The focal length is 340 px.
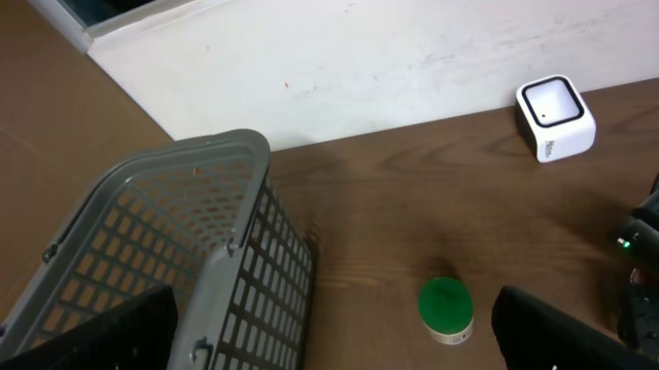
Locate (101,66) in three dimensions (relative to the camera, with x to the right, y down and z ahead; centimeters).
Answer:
(-47.1, -24.4, 67.6)

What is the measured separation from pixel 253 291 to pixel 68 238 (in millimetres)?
267

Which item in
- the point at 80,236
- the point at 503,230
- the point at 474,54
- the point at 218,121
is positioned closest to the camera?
the point at 80,236

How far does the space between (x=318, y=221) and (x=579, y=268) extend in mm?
419

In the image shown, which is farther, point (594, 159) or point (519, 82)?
point (519, 82)

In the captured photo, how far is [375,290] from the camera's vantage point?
1.754 ft

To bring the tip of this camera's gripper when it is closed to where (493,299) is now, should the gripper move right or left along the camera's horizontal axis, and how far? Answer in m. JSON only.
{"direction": "right", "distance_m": 0.230}

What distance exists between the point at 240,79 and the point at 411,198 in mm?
410

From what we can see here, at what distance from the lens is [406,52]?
0.593 m

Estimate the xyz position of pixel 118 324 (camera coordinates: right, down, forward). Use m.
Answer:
(-0.047, 0.031, 0.073)

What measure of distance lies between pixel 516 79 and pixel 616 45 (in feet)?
0.489

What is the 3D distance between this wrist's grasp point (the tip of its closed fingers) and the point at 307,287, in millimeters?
459

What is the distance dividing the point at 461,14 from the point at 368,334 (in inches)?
20.53

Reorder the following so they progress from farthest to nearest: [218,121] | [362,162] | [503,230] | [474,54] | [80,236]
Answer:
1. [218,121]
2. [362,162]
3. [474,54]
4. [503,230]
5. [80,236]

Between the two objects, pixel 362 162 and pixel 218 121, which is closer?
pixel 362 162

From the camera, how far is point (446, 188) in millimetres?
600

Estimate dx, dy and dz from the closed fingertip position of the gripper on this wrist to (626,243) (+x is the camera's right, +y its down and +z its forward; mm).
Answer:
(242, 13, 175)

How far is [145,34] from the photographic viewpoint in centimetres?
61.4

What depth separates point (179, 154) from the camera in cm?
46.0

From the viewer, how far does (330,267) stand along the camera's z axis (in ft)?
1.925

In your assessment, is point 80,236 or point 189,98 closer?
point 80,236

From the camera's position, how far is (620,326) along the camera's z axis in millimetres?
333

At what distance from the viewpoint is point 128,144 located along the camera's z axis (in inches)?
27.60

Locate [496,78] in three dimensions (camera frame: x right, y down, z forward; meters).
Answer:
(0.304, -0.198, 0.614)

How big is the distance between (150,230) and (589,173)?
71.3 centimetres

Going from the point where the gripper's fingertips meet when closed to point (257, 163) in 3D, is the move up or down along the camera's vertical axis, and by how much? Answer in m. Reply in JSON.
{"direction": "up", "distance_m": 0.058}

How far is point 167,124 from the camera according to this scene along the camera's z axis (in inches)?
31.11
